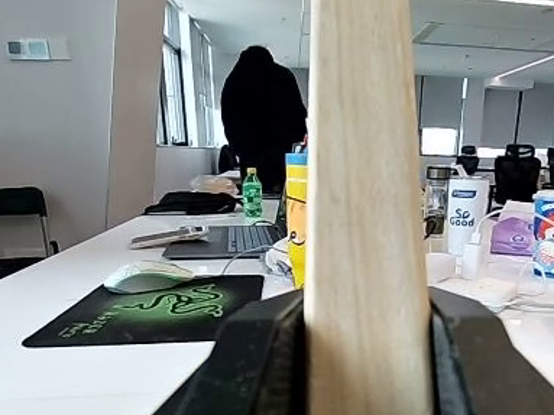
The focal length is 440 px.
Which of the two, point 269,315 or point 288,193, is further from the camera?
point 288,193

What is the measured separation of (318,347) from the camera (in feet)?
0.244

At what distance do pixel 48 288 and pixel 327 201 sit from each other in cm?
73.9

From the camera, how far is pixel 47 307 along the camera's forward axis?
63.8 cm

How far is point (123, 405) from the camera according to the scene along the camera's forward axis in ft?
1.221

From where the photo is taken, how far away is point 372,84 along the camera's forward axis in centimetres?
10.0

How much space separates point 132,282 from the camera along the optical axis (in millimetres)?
694

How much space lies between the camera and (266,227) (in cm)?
119.7

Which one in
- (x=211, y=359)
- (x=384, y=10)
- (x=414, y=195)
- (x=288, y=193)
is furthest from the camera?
(x=288, y=193)

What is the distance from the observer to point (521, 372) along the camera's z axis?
55mm

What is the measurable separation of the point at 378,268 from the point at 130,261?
2.878 ft

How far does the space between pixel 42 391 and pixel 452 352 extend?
438 millimetres

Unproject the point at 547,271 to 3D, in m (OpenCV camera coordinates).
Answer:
(0.484, 0.109, 0.711)

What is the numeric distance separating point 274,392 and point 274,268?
28.69 inches

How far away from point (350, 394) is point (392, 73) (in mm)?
70

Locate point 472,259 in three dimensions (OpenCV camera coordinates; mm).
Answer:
(291, 75, 614)

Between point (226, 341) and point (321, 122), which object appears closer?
point (226, 341)

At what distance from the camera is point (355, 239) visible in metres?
0.083

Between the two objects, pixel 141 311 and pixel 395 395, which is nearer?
pixel 395 395

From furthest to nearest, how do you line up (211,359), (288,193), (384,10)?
(288,193), (384,10), (211,359)

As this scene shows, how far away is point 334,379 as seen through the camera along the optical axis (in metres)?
0.071

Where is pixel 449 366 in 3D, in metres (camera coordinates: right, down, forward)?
(0.026, 0.024, 0.062)

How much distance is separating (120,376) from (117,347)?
0.073 meters
